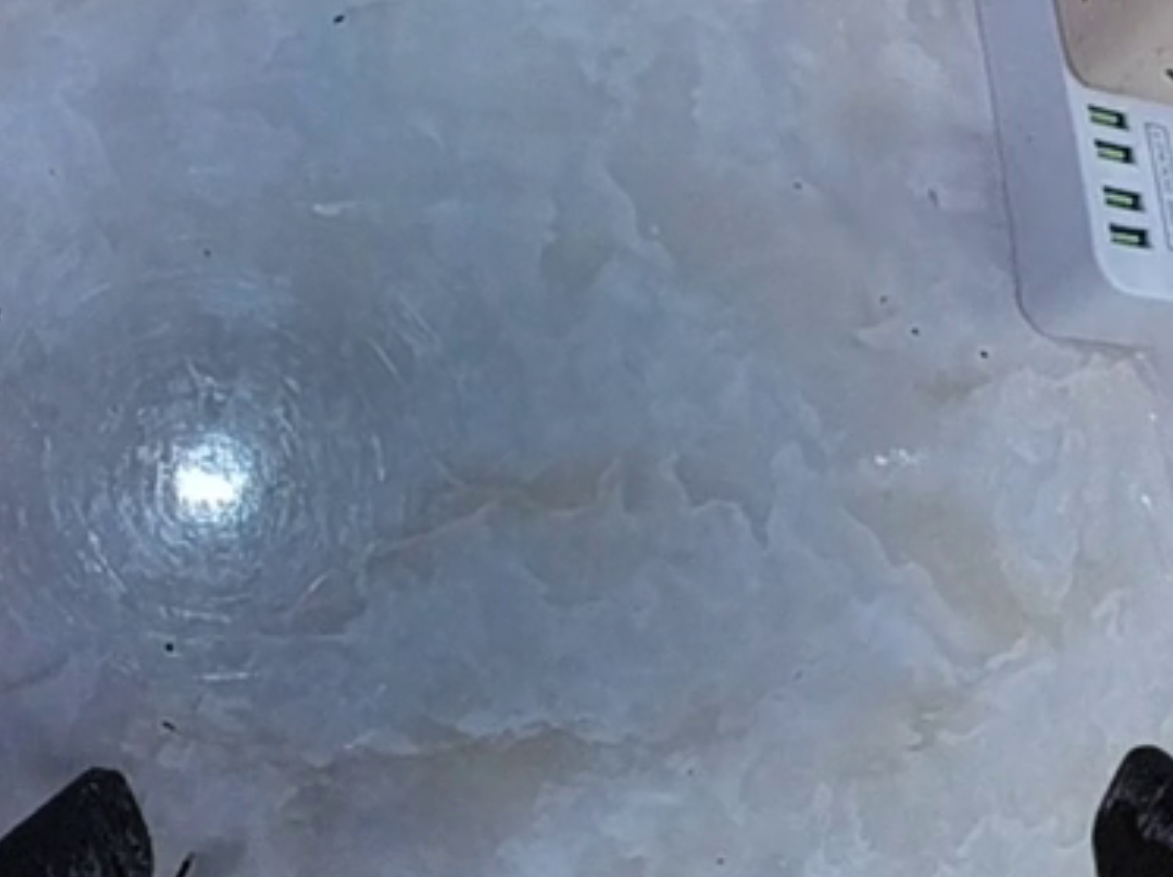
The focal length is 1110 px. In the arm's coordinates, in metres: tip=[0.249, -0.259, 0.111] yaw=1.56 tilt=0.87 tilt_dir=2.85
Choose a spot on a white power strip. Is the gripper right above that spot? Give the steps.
White power strip: at (1117, 190)
Where the gripper would land: (443, 767)
Offset right in the image ≈ 0.148 m
Offset up in the image ≈ 0.118 m
Image right, in the arm's axes = (cos(yaw), sin(yaw)) = (cos(1.56), sin(1.56)) = (0.011, 1.000)
Image up, in the arm's axes = (-sin(yaw), cos(yaw)) = (-1.000, 0.011)
Move = offset right * image right + offset up * image up = 0.148 * (0.011, 1.000) + 0.118 * (-1.000, 0.011) = (-0.116, 0.149) m
Goal = tip + move = (0.249, -0.259) + (-0.116, 0.149) = (0.133, -0.110) m
Distance to move = sqrt((-0.116)^2 + 0.149^2) = 0.189 m
Lined up (within 0.02 m)? 0.189 >= 0.02, so no
